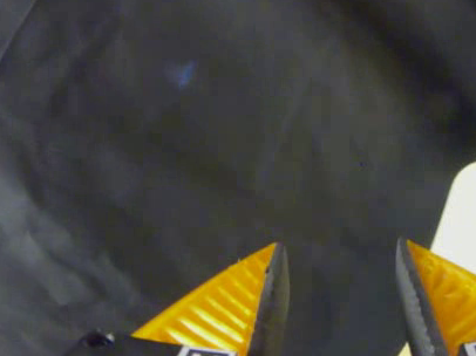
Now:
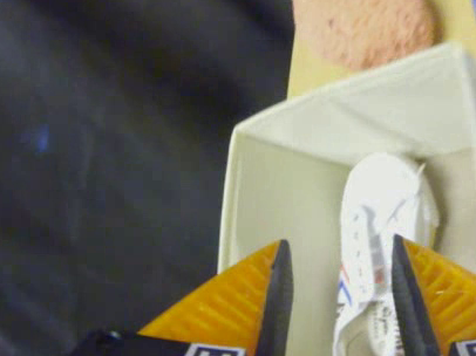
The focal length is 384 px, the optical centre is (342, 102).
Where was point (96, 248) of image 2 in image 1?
[278, 200]
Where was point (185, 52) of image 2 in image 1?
[407, 15]
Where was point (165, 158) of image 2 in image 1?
[372, 119]
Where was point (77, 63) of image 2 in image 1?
[298, 11]
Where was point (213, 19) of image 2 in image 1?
out of view
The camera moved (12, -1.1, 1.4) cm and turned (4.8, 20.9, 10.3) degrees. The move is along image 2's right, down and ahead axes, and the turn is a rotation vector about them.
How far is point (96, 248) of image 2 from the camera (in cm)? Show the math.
Match in image 1: (278, 200)
Lens distortion: too large to triangulate
Depth by eye ~ 43.7 cm
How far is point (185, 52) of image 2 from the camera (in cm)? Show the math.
Match in image 1: (407, 15)
Lens distortion: too large to triangulate
Depth by eye ~ 61.3 cm
